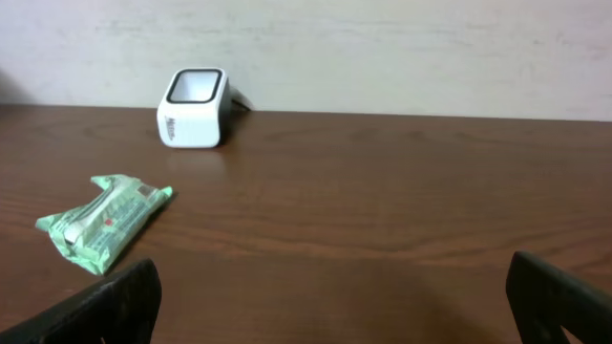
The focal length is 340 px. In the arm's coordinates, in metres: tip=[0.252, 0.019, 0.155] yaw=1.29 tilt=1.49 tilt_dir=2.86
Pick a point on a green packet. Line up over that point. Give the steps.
Green packet: at (91, 232)
Going straight down, the gripper lands: below the picture
Gap right in the picture ≈ -0.210 m
Gap up in the picture ≈ 0.160 m
Picture right, in the arm's axes = (cos(yaw), sin(yaw)) = (cos(1.29), sin(1.29)) = (0.277, 0.961)
Picture up, in the arm's axes = (-sin(yaw), cos(yaw)) = (-0.961, 0.277)
Move = gap right * picture right + gap up * picture up = -0.210 * (0.277, 0.961) + 0.160 * (-0.961, 0.277) = (-0.212, -0.157) m
New position = tip + move = (0.252, 0.019) + (-0.212, -0.157) = (0.040, -0.138) m
Length of the move = sqrt((-0.212)^2 + (-0.157)^2) = 0.264 m
Already lined up (within 0.02 m)? 0.264 >= 0.02, so no
